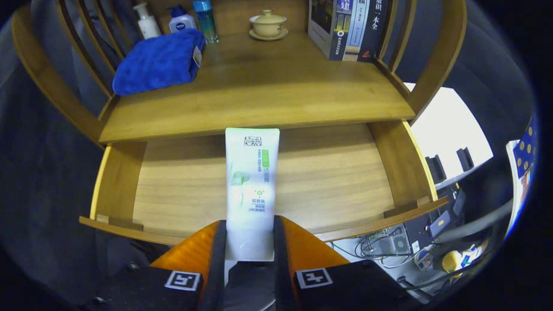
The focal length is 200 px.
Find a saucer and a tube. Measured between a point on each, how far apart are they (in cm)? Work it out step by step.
Saucer: pixel (269, 37), depth ≈ 39.6 cm
Tube: pixel (252, 185), depth ≈ 13.5 cm
Offset in the image plane ≈ 32.5 cm
Depth offset = 39.6 − 13.5 = 26.1 cm
Total distance = √(offset in the image plane² + depth offset²) = √(32.5² + 26.1²) = 41.7 cm
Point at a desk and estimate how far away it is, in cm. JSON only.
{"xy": [281, 95], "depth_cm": 29.9}
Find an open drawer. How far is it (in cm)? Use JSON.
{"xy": [341, 178], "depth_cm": 34.3}
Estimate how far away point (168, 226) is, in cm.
31.4
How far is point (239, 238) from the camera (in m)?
0.123
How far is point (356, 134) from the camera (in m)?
0.390
